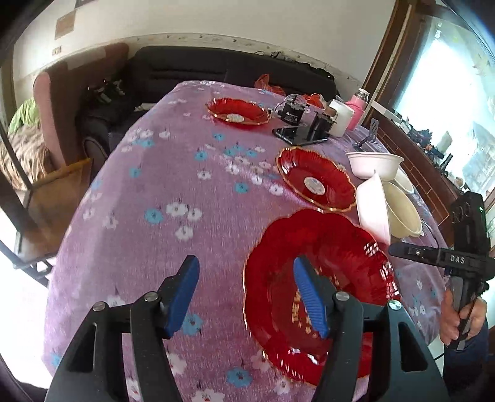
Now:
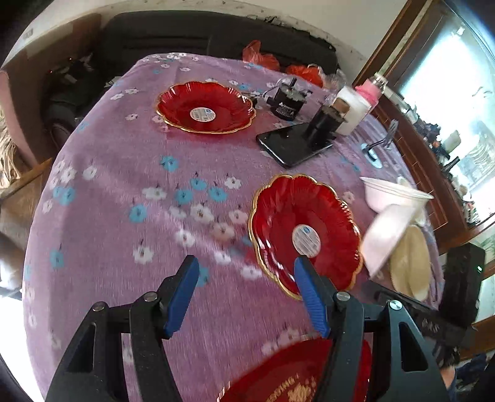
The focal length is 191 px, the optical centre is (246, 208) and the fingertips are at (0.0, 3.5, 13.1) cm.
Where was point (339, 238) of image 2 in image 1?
[336, 186]
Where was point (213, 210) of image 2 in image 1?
[249, 160]
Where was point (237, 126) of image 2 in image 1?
[259, 122]
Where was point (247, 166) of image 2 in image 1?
[267, 143]
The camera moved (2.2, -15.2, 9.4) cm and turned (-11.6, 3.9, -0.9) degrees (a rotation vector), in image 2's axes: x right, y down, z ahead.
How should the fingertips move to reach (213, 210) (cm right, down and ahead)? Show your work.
In image 1: (249, 160)
Lens distortion: small
With the camera's turn undone = (249, 160) rotated by (11.6, -3.9, 0.9) degrees = (237, 116)
Shift in y = 116 − 210 = -94 px
Pixels from centre = 116 − 208 = -92 px
Depth = (focal length × move down − pixels from centre × move ahead) / shift = (191 × (-15.2) − (-92) × 9.4) / (-94) = (-2903.2 − (-864.8)) / (-94) = -2038.4 / (-94) = 21.7 cm
Right of the camera = (x − centre x) × depth / focal length = (213 − 246) × 21.7 / 191 = -3.7 cm
Down from the camera = (y − centre y) × depth / focal length = (210 − 208) × 21.7 / 191 = 0.2 cm
Offset = (right, down, depth) − fingertips = (-3.7, 0.2, 21.7) − (0.0, 3.5, 13.1) = (-3.7, -3.3, 8.6) cm
Between the fingers? no
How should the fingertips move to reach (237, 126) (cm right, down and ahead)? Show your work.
In image 1: (259, 122)
Lens distortion: too large to triangulate
Depth ≈ 26.8 cm
Right of the camera ≈ -1.5 cm
Down from the camera ≈ -12.3 cm
Offset = (right, down, depth) − fingertips = (-1.5, -12.3, 26.8) − (0.0, 3.5, 13.1) = (-1.5, -15.8, 13.7) cm
Between the fingers? no
